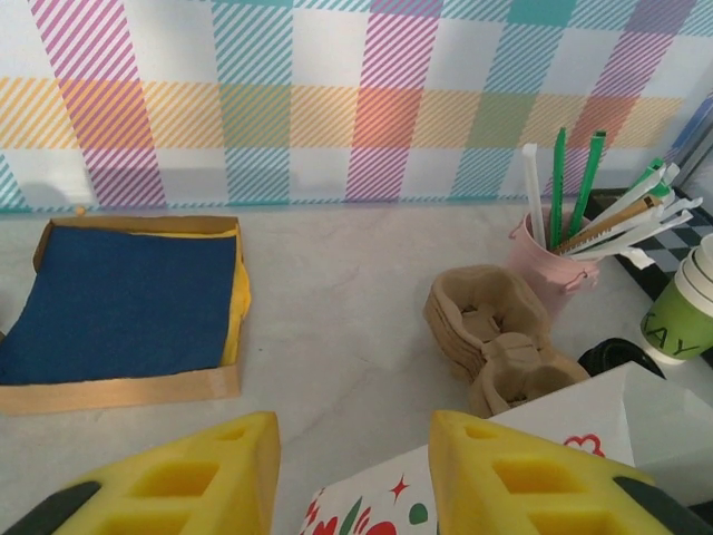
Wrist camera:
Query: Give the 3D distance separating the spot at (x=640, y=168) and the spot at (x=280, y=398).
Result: 0.740 metres.
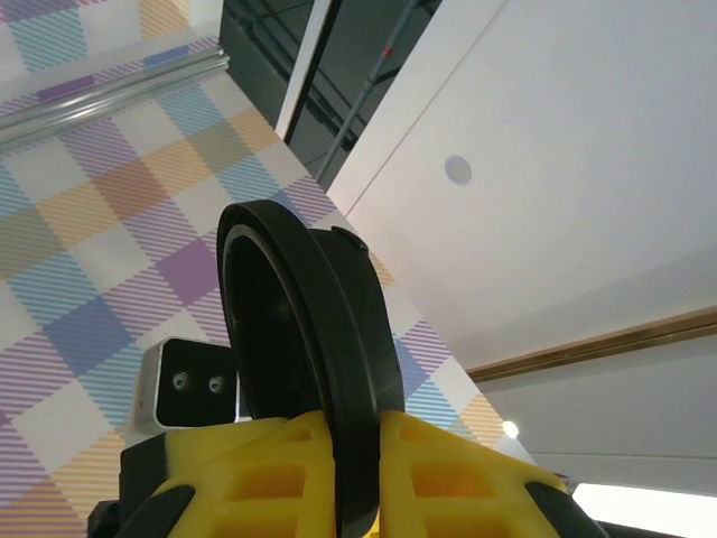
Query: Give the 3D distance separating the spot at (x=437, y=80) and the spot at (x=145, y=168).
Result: 1.452 metres.
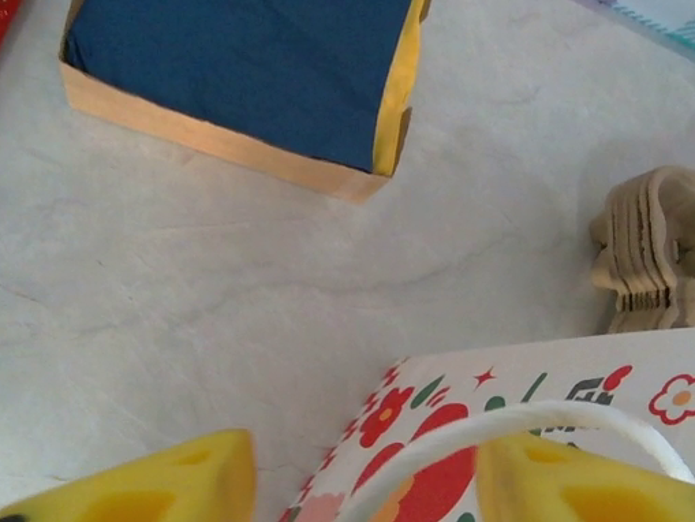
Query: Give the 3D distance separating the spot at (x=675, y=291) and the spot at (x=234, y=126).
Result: 0.332 metres.
